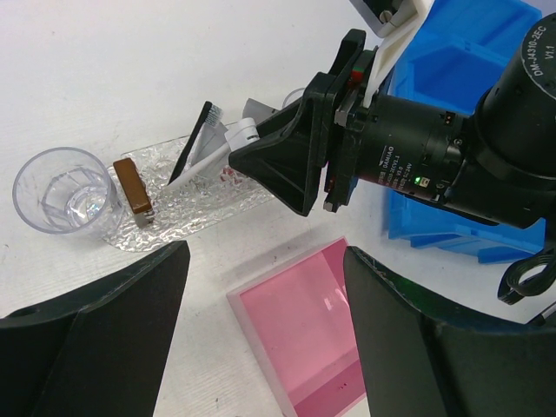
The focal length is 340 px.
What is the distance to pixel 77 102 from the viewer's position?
1.395 ft

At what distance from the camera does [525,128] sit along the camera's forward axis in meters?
0.144

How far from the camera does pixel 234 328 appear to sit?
1.380ft

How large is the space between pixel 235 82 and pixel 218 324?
1.119 ft

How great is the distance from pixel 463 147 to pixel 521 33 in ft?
2.047

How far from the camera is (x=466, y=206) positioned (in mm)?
200

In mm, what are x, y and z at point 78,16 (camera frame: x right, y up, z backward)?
(-264, 263, -452)

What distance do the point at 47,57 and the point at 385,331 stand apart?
0.515 meters

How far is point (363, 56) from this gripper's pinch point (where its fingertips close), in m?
0.128

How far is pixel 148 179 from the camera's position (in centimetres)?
36.2

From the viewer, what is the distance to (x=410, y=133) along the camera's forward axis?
0.639 ft

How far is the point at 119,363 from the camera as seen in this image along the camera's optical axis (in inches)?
3.46

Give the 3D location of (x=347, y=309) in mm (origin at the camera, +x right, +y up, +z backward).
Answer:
(98, -133, -466)

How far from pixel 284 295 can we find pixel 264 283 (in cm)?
3.1

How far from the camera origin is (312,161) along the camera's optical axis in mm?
209

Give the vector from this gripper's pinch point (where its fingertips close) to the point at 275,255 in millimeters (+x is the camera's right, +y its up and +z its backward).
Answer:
(5, -41, -310)

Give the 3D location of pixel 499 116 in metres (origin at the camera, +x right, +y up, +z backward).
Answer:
(0.101, 0.043, -0.153)

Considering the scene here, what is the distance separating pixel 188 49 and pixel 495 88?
1.457ft

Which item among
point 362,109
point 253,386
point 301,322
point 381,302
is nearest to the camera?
point 381,302

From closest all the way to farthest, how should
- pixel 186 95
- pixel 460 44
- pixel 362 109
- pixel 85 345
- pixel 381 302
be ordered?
pixel 85 345 → pixel 381 302 → pixel 362 109 → pixel 186 95 → pixel 460 44

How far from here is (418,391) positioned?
0.229 feet

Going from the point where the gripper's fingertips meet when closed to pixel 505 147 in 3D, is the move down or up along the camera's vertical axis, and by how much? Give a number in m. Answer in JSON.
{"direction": "up", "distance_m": 0.048}

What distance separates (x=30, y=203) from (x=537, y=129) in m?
0.390

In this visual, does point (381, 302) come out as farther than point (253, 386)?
No

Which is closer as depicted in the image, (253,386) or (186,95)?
(253,386)

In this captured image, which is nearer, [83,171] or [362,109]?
[362,109]

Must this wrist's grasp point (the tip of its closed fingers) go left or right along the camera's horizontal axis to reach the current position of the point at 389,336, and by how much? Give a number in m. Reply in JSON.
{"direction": "right", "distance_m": 0.034}
